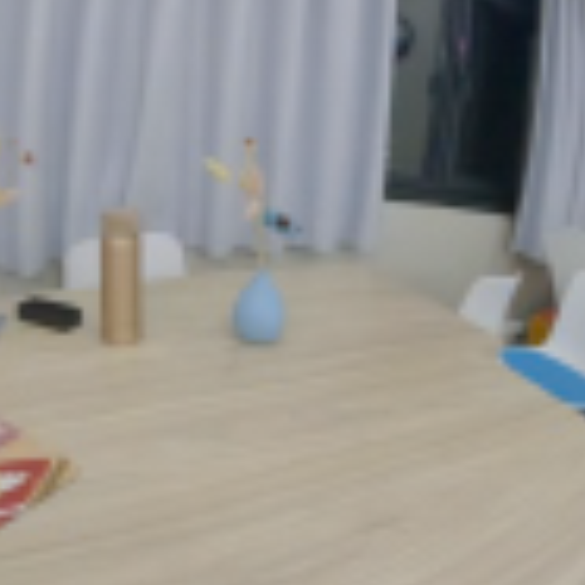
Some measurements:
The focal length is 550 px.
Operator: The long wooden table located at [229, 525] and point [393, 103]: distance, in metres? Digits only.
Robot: 1.95
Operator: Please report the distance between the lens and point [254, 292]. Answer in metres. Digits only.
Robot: 0.89
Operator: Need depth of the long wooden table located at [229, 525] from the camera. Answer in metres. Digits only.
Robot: 0.49
